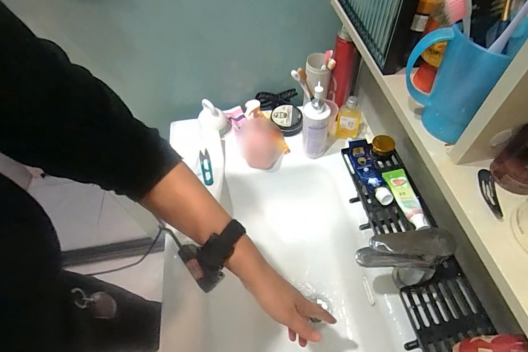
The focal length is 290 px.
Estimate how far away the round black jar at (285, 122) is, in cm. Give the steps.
Endpoints: (270, 118), (302, 118)
Real size: about 8.4 cm
Size in the image = 302 - 270 = 32 px
Depth = focal length * real size / size in the image = 290 * 8.4 / 32 = 76.1 cm
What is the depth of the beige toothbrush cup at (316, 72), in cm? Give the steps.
Endpoints: (316, 52), (324, 98)
Real size: about 11.2 cm
Size in the image = sqrt((324 - 316)^2 + (98 - 52)^2) = 47 px
Depth = focal length * real size / size in the image = 290 * 11.2 / 47 = 69.1 cm
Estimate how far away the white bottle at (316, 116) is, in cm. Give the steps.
Endpoints: (315, 87), (318, 158)
Real size: about 15.9 cm
Size in the image = sqrt((318 - 315)^2 + (158 - 87)^2) = 71 px
Depth = focal length * real size / size in the image = 290 * 15.9 / 71 = 64.9 cm
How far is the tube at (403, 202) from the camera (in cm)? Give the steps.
Endpoints: (391, 170), (424, 228)
Real size: about 12.2 cm
Size in the image = sqrt((424 - 391)^2 + (228 - 170)^2) = 67 px
Depth = focal length * real size / size in the image = 290 * 12.2 / 67 = 52.8 cm
